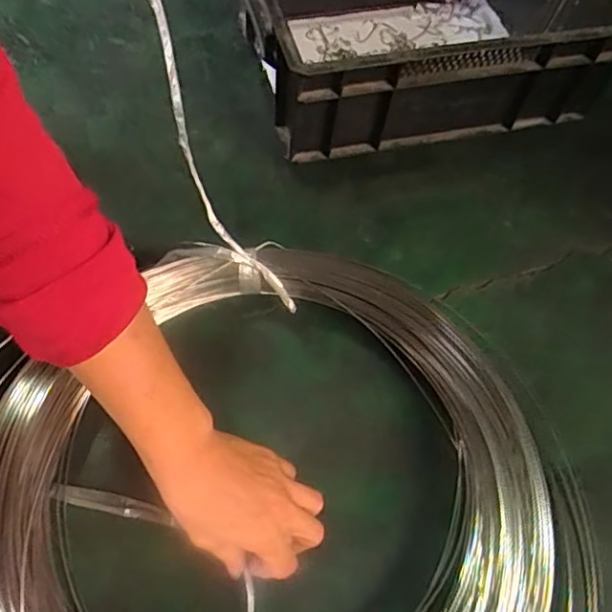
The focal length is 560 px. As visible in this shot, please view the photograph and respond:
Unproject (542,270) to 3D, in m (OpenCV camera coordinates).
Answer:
(0.223, -0.033, 0.544)

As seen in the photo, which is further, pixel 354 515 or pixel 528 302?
pixel 528 302

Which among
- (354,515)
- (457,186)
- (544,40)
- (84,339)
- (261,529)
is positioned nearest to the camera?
(84,339)

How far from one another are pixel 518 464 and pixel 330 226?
27.3cm

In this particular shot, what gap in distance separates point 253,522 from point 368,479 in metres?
0.122

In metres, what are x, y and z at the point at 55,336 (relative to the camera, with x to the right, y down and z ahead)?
(-0.125, 0.015, 0.271)

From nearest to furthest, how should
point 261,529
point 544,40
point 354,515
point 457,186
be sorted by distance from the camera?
point 261,529
point 354,515
point 544,40
point 457,186

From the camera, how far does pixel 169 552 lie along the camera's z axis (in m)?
0.399

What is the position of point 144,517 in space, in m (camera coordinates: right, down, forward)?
(-0.120, 0.158, 0.404)

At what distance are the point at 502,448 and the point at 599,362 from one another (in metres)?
0.173

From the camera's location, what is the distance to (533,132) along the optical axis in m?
0.612

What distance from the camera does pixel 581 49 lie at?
0.528 meters

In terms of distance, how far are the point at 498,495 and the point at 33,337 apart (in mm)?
311

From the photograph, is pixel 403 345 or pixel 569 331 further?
pixel 569 331

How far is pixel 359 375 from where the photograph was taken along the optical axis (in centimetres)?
47.5

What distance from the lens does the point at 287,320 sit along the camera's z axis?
1.623 ft

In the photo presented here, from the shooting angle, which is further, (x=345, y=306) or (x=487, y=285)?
(x=487, y=285)

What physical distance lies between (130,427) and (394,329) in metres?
0.221

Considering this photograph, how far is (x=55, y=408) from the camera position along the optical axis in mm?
385

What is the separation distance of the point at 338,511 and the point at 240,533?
10.8 cm

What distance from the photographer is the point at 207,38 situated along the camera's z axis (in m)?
0.650

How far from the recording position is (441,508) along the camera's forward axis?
42.4 centimetres

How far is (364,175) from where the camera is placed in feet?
1.889
